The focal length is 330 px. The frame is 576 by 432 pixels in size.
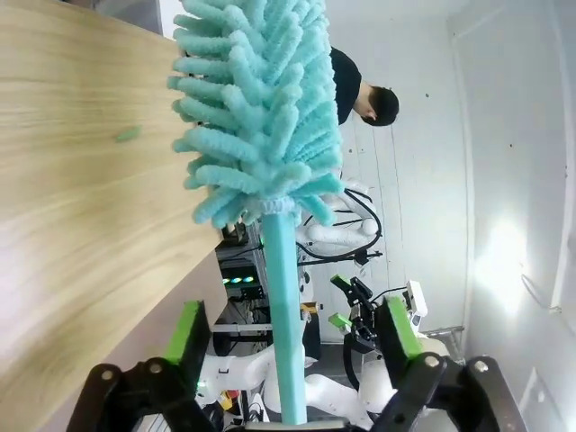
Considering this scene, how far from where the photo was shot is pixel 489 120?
88.29 inches

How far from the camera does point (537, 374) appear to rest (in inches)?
69.59

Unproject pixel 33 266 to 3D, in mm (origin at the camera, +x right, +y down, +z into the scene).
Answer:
(-114, 21, 114)

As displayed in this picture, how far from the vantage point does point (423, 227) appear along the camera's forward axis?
323.5cm

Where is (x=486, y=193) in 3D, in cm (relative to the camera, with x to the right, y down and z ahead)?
(180.1, -24.6, 259.7)

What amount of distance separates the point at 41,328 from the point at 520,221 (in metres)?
2.656

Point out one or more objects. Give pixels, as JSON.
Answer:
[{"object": "light-wood top board", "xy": [73, 199]}, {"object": "handle", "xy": [281, 315]}]

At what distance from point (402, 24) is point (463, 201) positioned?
184.9cm

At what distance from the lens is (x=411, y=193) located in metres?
3.156

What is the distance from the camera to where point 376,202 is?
329.4 cm

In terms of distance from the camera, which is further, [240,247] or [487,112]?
[487,112]

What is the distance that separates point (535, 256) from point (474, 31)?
1786 mm

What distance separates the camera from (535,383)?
177.6cm

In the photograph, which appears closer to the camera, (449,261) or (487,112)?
(487,112)

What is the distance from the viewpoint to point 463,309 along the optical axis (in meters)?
3.395

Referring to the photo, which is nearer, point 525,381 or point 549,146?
point 549,146

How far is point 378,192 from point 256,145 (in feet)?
10.734

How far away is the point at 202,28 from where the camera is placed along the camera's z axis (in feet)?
0.428
